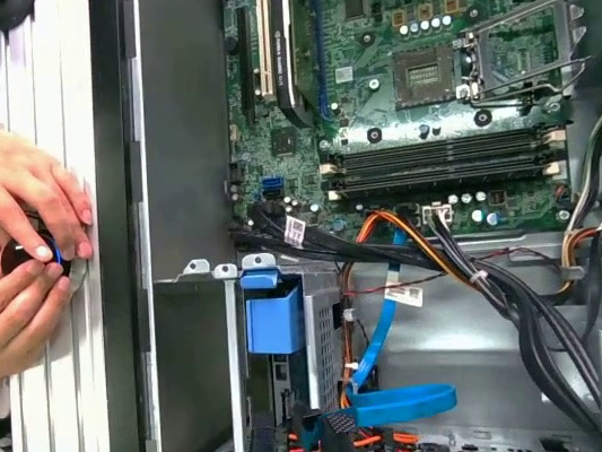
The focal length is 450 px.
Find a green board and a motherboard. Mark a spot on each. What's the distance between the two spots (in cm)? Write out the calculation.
Green board: pixel (365, 43), depth: about 34.2 cm
Motherboard: pixel (400, 97), depth: about 33.1 cm
Difference across the image: about 5.2 cm
Depth difference = 34.2 - 33.1 = 1.1 cm
Total distance = sqrt(difference across the image^2 + depth difference^2) = sqrt(5.2^2 + 1.1^2) = 5.3 cm
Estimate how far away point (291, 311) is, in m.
0.216
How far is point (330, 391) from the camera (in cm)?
24.9
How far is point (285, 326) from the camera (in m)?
0.213
